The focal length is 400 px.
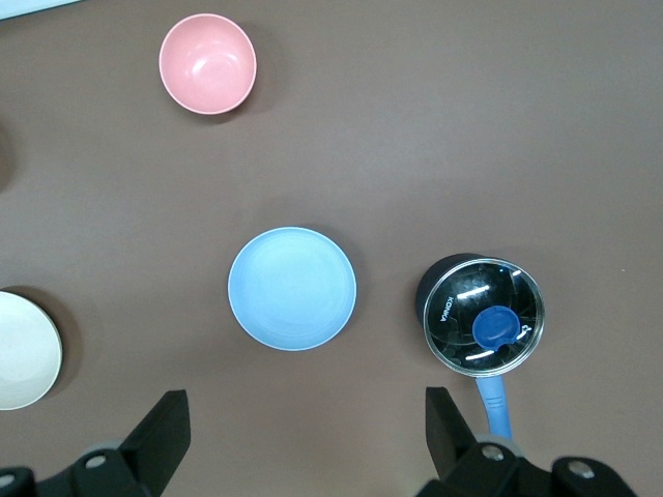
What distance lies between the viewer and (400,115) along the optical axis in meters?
0.61

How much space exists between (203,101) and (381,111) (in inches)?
10.40

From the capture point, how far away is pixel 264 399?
665mm

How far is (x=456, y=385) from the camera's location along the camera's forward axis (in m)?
0.65

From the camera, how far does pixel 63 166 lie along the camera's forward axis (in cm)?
62.4

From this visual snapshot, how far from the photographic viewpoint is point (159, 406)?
13.5 centimetres

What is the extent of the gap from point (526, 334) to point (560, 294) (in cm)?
13.1

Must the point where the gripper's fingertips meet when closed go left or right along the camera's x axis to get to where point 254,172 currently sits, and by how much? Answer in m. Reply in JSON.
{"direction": "left", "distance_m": 0.113}

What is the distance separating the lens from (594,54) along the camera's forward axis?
0.59m

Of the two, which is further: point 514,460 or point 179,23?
point 179,23

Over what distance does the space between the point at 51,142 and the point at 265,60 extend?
1.177 ft

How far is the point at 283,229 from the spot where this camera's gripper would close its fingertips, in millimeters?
466

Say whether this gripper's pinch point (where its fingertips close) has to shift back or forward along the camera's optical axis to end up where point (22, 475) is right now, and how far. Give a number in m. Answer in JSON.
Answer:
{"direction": "back", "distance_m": 0.065}

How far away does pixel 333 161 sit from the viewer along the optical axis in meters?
0.62

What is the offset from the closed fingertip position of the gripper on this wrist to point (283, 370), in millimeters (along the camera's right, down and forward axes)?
(-73, 138, 497)

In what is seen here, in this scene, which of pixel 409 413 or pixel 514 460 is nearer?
pixel 514 460

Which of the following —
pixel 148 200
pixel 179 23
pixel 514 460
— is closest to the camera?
pixel 514 460

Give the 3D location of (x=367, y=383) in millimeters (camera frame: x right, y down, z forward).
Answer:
(54, 220, 659)

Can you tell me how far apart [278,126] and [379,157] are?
16.2 centimetres

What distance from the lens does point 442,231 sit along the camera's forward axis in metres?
0.63

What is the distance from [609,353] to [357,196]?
18.96 inches

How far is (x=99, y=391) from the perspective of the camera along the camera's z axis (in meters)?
0.67

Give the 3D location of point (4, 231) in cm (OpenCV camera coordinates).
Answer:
(-53.1, -3.0, 63.9)

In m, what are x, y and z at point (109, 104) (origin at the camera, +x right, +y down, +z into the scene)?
(-0.345, -0.224, 0.610)

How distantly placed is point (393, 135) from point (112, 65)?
439 mm

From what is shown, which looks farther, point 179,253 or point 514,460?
point 179,253

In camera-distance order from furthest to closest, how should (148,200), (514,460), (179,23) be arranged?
(148,200)
(179,23)
(514,460)
